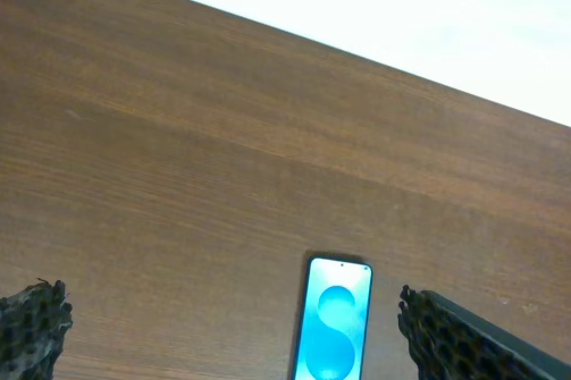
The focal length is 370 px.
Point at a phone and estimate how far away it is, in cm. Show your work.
Location: (338, 283)
Endpoints: (299, 317), (366, 324)
Size in the image = sqrt((366 - 299)^2 + (324 - 317)^2) = 67 px
Physical size: about 7.7 cm
Distance from the camera = focal length * physical size / size in the image = 370 * 7.7 / 67 = 42.5 cm
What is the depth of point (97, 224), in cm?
37.8
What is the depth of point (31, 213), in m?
0.367
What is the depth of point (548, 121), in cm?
50.5
